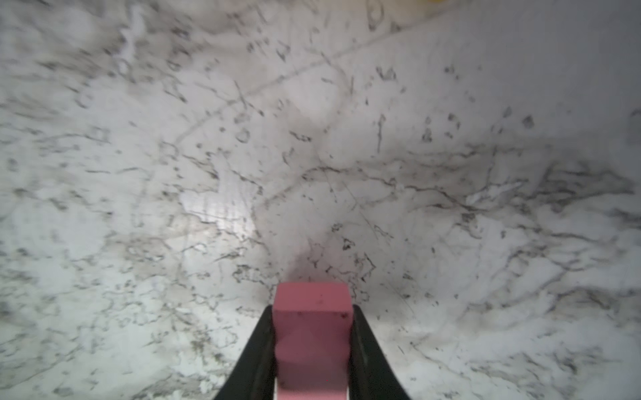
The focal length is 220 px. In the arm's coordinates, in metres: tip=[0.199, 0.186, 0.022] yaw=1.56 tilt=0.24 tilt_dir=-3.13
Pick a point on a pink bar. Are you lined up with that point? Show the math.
Pink bar: pixel (312, 311)
Where the gripper would land: (314, 322)
Gap right in the picture ≈ 0.000 m
Gap up in the picture ≈ 0.017 m
Picture right, in the arm's axes = (cos(yaw), sin(yaw)) = (cos(1.56), sin(1.56)) = (0.011, 1.000)
Picture up, in the arm's axes = (-sin(yaw), cos(yaw)) = (-1.000, 0.011)
Move = gap right * picture right + gap up * picture up = 0.000 * (0.011, 1.000) + 0.017 * (-1.000, 0.011) = (-0.017, 0.000) m
Goal = tip + move = (0.199, 0.186) + (-0.017, 0.000) = (0.182, 0.186) m
Length of the move = sqrt((-0.017)^2 + 0.000^2) = 0.017 m
Lined up (within 0.02 m)? 0.017 < 0.02, so yes
